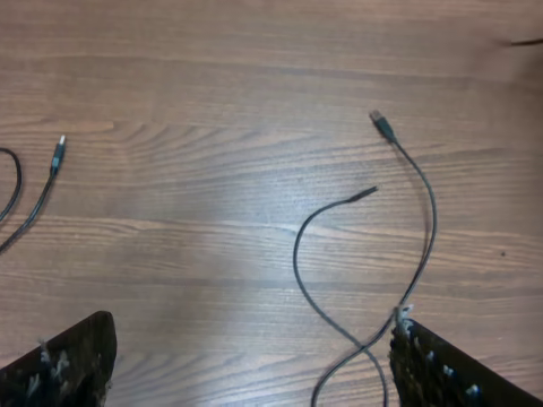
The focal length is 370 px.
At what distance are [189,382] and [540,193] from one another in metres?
0.538

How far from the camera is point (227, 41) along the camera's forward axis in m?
0.491

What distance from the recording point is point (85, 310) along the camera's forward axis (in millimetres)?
434

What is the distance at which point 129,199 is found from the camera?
45.4cm

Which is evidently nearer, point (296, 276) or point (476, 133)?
point (296, 276)

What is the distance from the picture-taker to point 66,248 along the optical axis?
0.438 meters

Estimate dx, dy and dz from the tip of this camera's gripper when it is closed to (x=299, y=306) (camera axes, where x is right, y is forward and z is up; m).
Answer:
(0.039, 0.373, -0.097)

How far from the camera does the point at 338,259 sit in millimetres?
480

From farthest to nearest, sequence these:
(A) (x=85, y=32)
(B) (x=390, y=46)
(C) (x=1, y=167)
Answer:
1. (B) (x=390, y=46)
2. (A) (x=85, y=32)
3. (C) (x=1, y=167)

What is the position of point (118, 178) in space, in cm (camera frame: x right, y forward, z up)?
(-19.2, 45.4, 3.2)

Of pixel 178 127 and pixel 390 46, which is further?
pixel 390 46

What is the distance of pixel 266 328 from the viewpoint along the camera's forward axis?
1.509ft

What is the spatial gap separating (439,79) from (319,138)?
19.7cm

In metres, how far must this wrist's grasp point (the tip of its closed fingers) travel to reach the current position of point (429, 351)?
0.041

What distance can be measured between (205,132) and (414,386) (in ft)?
1.407

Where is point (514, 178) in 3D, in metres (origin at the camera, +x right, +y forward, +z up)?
(0.340, 0.523, 0.036)

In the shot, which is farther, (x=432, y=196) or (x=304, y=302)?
(x=432, y=196)

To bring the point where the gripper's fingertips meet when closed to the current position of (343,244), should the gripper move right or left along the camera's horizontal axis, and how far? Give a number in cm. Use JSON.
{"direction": "right", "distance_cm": 9.7}

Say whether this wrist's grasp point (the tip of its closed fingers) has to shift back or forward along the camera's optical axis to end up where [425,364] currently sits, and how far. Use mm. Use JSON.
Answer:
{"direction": "back", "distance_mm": 17}

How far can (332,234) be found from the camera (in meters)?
0.482

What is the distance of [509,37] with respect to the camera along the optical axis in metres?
0.546

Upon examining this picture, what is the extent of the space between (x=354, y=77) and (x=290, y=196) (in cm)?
18.9

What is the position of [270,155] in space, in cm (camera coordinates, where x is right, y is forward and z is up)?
(-0.1, 48.2, 6.3)

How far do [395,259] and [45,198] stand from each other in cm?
45.1

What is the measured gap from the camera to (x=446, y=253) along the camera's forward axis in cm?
50.0

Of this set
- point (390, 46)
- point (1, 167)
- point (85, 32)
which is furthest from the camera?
point (390, 46)

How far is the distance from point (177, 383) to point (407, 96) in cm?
48.3
